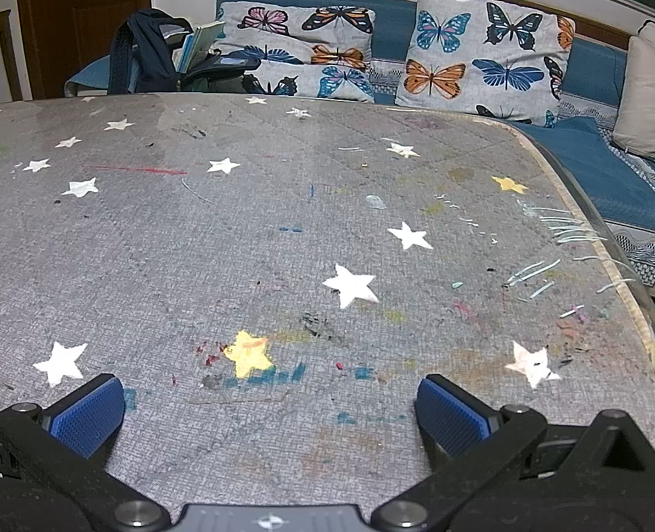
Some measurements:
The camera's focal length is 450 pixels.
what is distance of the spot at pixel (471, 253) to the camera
23.2 cm.
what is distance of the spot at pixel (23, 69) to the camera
189.6 cm.
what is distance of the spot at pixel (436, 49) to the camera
141.5 cm.
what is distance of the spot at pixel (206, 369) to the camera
15.9 cm.
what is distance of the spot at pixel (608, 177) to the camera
116.1 cm.
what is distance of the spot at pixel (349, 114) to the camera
39.1 cm.
